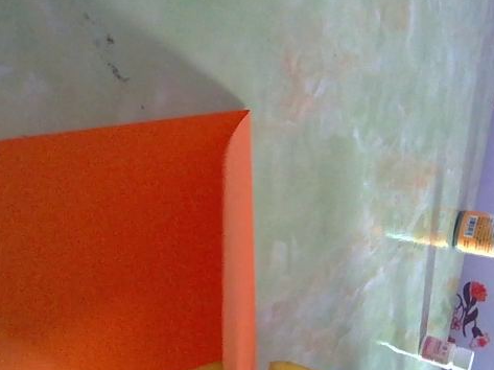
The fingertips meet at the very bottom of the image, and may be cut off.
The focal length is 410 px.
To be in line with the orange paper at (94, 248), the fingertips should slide 41 millimeters to the left.
